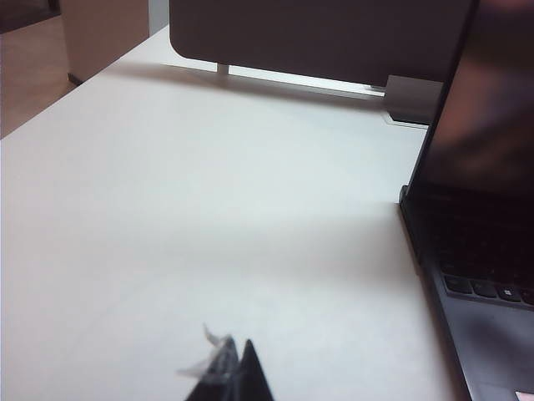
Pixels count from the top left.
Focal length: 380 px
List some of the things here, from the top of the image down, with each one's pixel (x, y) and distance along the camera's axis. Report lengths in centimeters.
1. dark desk divider panel: [355, 41], 70.3 cm
2. black laptop: [467, 204], 39.8 cm

